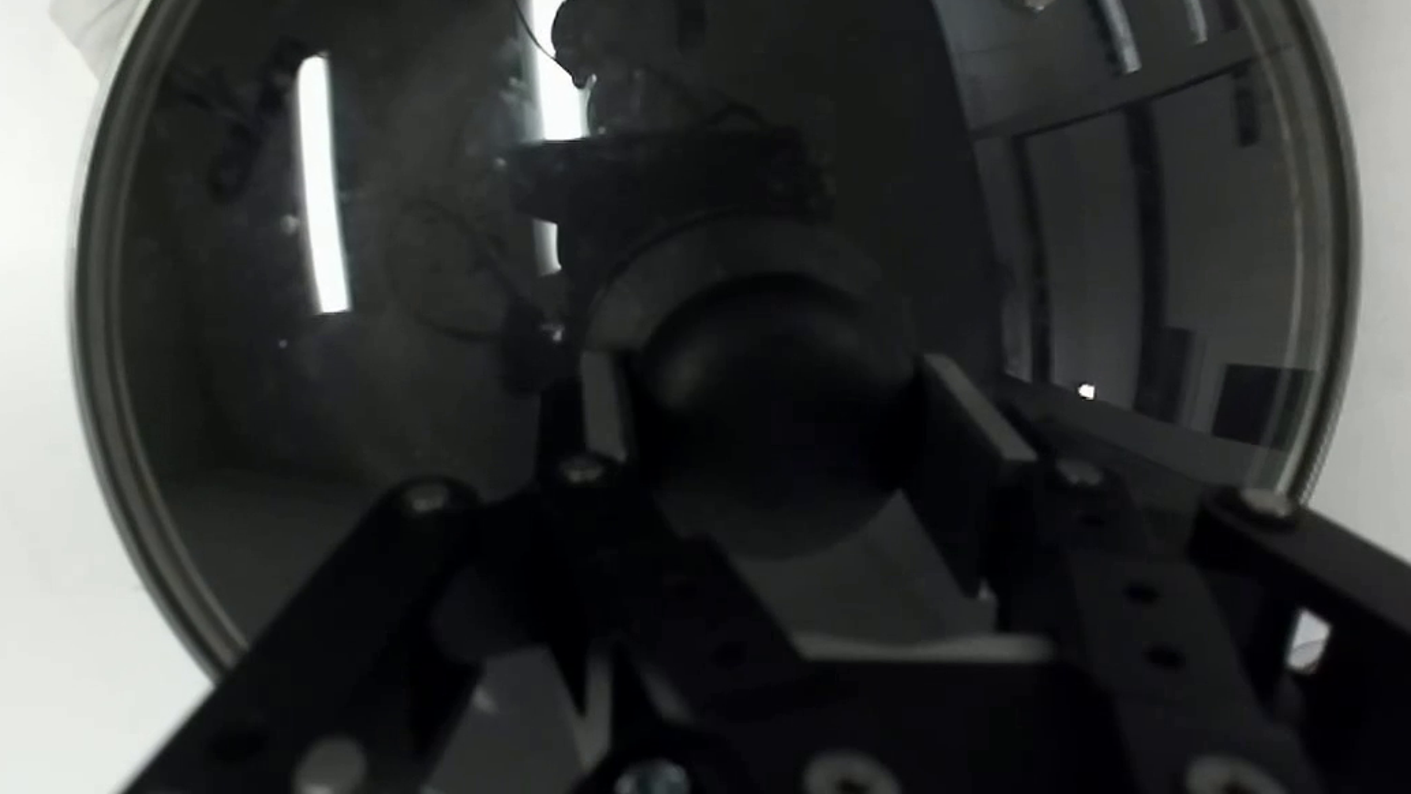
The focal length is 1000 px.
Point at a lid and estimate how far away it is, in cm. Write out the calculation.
Location: (535, 34)
Opposite edges: (78, 267), (1329, 72)
Span in pixels = √((1329 - 78)² + (267 - 72)²) = 1266 px
Actual span ≈ 25.0 cm
Distance from the camera = focal length · actual span / span in pixels = 1000 · 25.0 / 1266 = 19.7 cm
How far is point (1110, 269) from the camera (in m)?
0.216
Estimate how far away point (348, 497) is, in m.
0.213
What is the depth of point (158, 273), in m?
0.207
